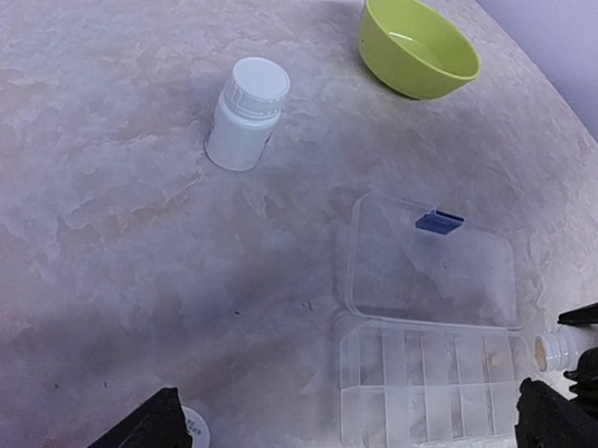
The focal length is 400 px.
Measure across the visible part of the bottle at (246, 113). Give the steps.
Actual size ≈ 3.0 cm
Edge pixels: (217, 104), (275, 123)
Size in the image = √((275 − 217)² + (123 − 104)²) = 61 px
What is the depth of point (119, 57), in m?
0.211
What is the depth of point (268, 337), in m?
0.175
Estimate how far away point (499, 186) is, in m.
0.322
